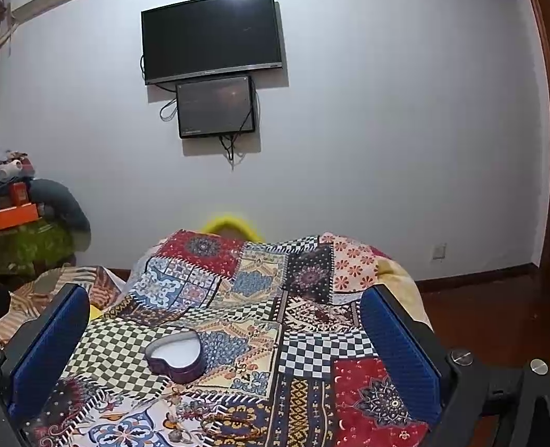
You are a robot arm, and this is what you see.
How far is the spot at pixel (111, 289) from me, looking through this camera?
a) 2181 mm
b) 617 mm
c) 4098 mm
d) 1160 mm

d)

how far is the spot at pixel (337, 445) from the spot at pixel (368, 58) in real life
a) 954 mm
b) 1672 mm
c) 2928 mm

b)

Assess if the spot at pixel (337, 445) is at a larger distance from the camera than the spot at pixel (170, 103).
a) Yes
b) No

b)

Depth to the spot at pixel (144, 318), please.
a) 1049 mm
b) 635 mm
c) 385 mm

b)

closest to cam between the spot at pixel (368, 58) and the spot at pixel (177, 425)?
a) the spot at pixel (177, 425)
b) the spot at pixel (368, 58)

a)

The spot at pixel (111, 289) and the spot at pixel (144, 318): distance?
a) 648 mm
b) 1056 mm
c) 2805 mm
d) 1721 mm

a)

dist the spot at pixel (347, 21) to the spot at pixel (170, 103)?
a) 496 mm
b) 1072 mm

b)

